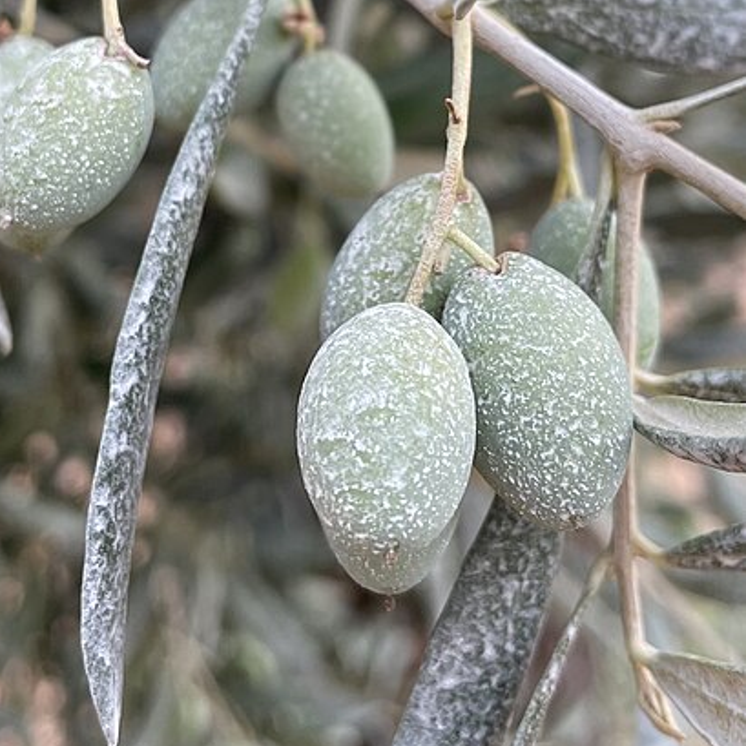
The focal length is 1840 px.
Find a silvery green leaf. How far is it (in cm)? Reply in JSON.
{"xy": [143, 380], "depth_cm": 14.3}
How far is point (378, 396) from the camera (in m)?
0.135
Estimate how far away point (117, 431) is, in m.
0.141
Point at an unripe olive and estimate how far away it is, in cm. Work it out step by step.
Pixel: (385, 442)
Edges: (385, 591), (389, 307)
Size in pixels = sqrt((389 - 385)^2 + (591 - 307)^2) = 284 px
Real size: about 2.1 cm
Depth = focal length * real size / size in pixels = 1840 * 2.1 / 284 = 13.6 cm
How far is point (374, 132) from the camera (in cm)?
18.6
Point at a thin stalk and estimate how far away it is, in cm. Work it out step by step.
Pixel: (449, 155)
Edges: (420, 301), (467, 17)
Size in pixels = sqrt((467 - 420)^2 + (301 - 17)^2) = 288 px
Real size: about 2.3 cm
Depth = focal length * real size / size in pixels = 1840 * 2.3 / 288 = 14.7 cm
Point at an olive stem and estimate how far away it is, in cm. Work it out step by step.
Pixel: (630, 493)
Edges: (619, 165), (668, 734)
Size in pixels = sqrt((668 - 619)^2 + (734 - 165)^2) = 571 px
Real size: about 4.9 cm
Depth = focal length * real size / size in pixels = 1840 * 4.9 / 571 = 15.8 cm
